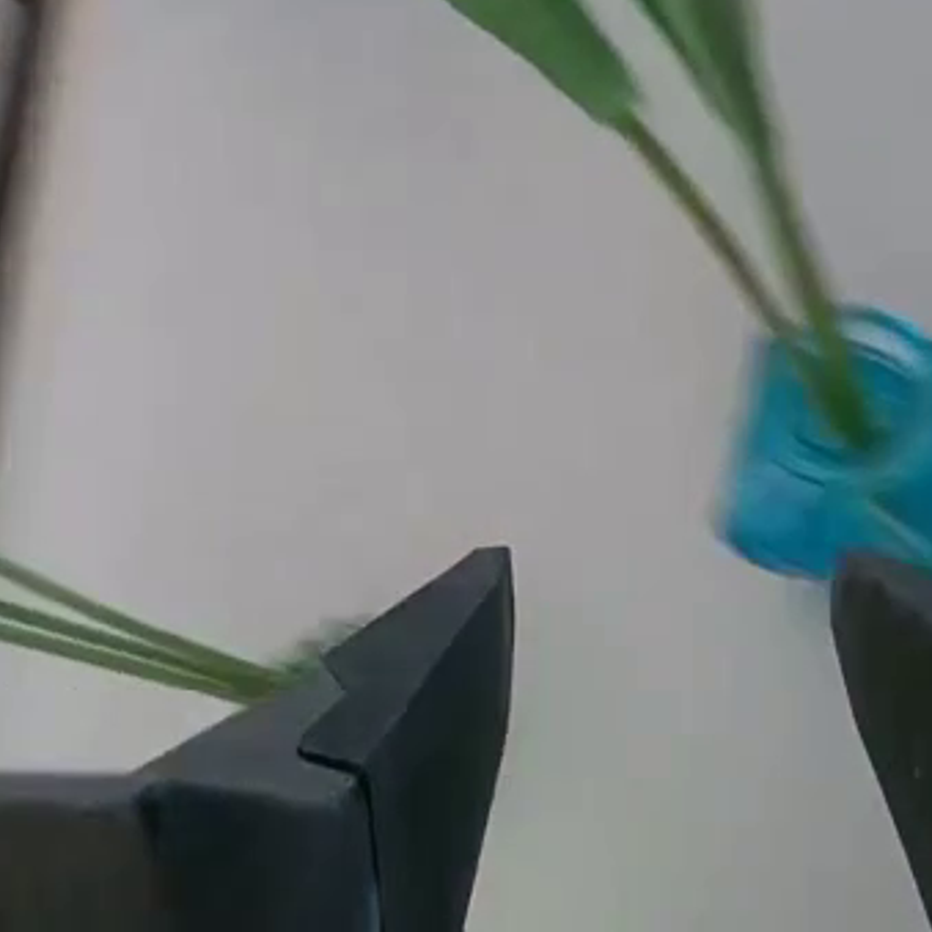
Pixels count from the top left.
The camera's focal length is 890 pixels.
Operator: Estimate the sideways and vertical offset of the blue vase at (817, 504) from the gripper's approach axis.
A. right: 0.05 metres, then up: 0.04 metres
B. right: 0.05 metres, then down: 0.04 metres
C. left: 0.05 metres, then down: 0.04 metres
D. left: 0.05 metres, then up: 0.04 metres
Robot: B
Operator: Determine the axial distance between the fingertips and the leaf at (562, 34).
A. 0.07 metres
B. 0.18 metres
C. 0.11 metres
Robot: A
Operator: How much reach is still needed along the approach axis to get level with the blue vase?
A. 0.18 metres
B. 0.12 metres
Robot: B
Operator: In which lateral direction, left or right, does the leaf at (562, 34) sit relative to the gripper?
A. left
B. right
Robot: A
